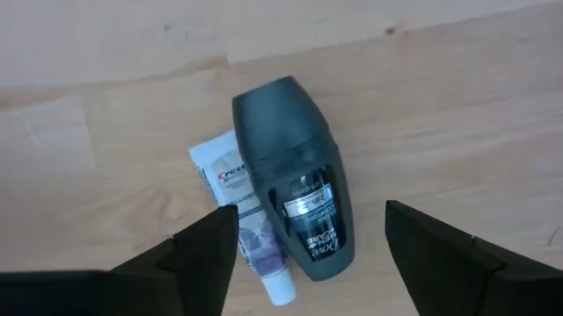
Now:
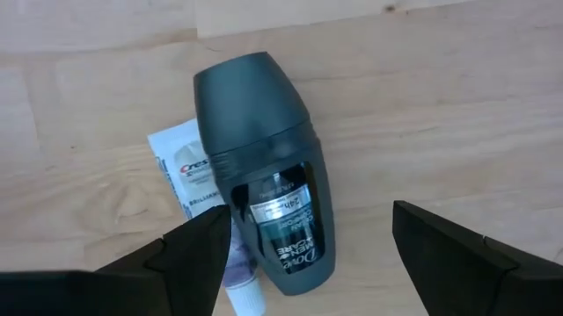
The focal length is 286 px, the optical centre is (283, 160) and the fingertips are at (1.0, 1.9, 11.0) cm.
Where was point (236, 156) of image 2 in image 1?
[270, 163]
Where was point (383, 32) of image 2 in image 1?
[386, 50]
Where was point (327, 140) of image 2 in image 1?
[344, 145]
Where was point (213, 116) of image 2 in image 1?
[249, 131]
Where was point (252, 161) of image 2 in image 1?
[283, 166]
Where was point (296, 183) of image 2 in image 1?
[320, 183]
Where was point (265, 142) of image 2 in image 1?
[293, 151]
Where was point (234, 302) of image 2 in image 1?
[269, 289]
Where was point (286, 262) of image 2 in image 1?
[314, 250]
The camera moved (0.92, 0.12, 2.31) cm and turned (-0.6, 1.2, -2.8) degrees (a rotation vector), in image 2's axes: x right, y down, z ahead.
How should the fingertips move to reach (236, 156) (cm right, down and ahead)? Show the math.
Match in image 1: (270, 163)
Lens distortion: small
Corrected for the turn = (270, 163) rotated by (0.6, -1.2, 2.8) degrees = (264, 159)
Shift in x = 264 − 236 = 28 px
Pixels from centre = 264 − 283 = -19 px
Depth = (focal length × move right − pixels from centre × move ahead) / shift = (286 × 0.92 − (-19) × 2.31) / 28 = (263.12 − (-43.89)) / 28 = 307.01 / 28 = 11.0 cm
Right of the camera = (x − centre x) × depth / focal length = (236 − 283) × 11.0 / 286 = -1.8 cm
Down from the camera = (y − centre y) × depth / focal length = (156 − 160) × 11.0 / 286 = -0.2 cm
From the fingertips = (right, down, depth) − fingertips = (-1.8, -0.2, 11.0) − (1.0, 1.9, 11.0) = (-2.8, -2.1, 0.0) cm
If I closed now, would that point be between the fingertips? no
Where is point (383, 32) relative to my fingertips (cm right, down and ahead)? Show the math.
Match in image 1: (386, 50)
Lens distortion: small
Corrected for the turn = (386, 50) rotated by (0.6, -1.2, 2.8) degrees = (385, 52)
Shift in y = 52 − 32 = 20 px
Pixels from centre = 52 − 160 = -108 px
Depth = (focal length × move down − pixels from centre × move ahead) / shift = (286 × 0.12 − (-108) × 2.31) / 20 = (34.32 − (-249.48)) / 20 = 283.8 / 20 = 14.2 cm
Right of the camera = (x − centre x) × depth / focal length = (383 − 283) × 14.2 / 286 = 5.0 cm
Down from the camera = (y − centre y) × depth / focal length = (32 − 160) × 14.2 / 286 = -6.4 cm
From the fingertips = (right, down, depth) − fingertips = (5.0, -6.4, 14.2) − (1.0, 1.9, 11.0) = (4.0, -8.3, 3.2) cm
If I closed now, would that point be between the fingertips? no
